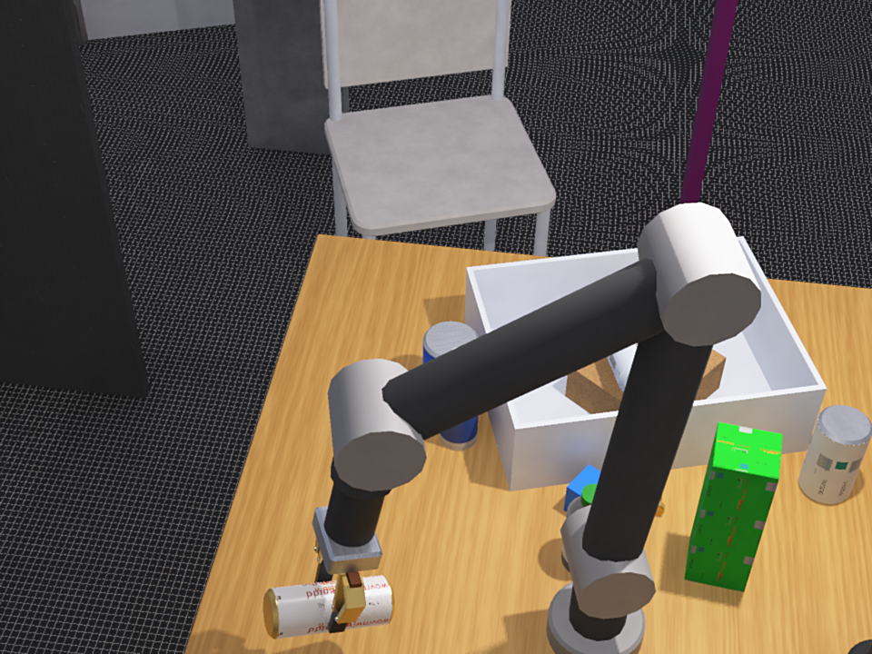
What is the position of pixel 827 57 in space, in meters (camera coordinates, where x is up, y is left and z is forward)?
(0.833, -1.213, 3.975)

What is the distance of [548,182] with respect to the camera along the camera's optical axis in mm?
2752

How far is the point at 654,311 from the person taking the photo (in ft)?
3.585

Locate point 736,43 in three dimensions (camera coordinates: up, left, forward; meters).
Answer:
(0.890, -0.942, 4.030)

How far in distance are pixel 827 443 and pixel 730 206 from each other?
1.959m

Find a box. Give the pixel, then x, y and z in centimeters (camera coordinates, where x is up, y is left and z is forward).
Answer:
(733,506), at (-20.0, -33.1, 143.1)

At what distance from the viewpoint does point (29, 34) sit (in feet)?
7.437

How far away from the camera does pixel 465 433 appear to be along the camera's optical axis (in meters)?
1.663

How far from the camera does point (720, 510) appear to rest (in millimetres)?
1441

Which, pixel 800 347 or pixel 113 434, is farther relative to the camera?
pixel 113 434

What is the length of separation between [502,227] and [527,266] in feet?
5.241

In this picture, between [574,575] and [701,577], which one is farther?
[701,577]

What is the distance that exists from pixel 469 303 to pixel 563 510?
1.082ft

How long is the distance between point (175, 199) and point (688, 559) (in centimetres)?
222.7

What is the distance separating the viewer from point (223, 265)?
10.631 ft

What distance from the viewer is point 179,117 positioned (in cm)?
370.2

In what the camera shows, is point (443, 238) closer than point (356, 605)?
No

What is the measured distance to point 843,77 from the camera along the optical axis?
3.895 meters
